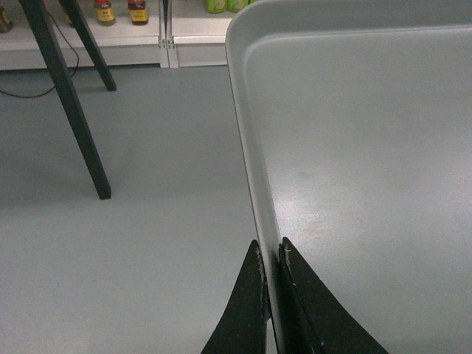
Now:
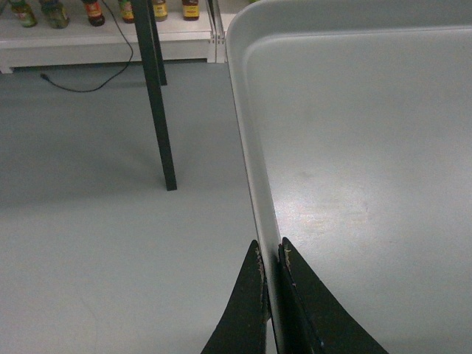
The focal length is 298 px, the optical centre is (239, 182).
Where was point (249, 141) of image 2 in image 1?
moved
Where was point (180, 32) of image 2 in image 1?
[126, 36]
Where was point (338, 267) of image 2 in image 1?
moved
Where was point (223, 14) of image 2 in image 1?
[174, 18]
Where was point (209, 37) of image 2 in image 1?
[157, 42]
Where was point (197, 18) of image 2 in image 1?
[146, 22]
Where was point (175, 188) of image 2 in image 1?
[109, 197]
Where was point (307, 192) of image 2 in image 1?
moved
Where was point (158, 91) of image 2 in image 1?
[73, 99]
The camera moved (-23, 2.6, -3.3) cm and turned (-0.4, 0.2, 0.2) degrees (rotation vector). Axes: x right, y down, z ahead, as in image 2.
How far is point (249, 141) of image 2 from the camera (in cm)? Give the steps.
Match in image 1: it moved, so can't triangulate
Depth by eye: about 12.0 cm
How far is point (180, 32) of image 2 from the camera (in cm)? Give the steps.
Match in image 1: (126, 36)
Lens distortion: small
Corrected for the turn = (126, 36) rotated by (0.4, -0.2, -0.2) degrees = (124, 34)
Disparity in x = 124 - 180 = -56 px
Pixels from centre = 124 - 239 = -115 px
Depth = (focal length * move right - pixels from centre * move ahead) / disparity = (298 * (-23) - (-115) * (-3.3)) / (-56) = (-6854 - 379.5) / (-56) = -7233.5 / (-56) = 129.2 cm
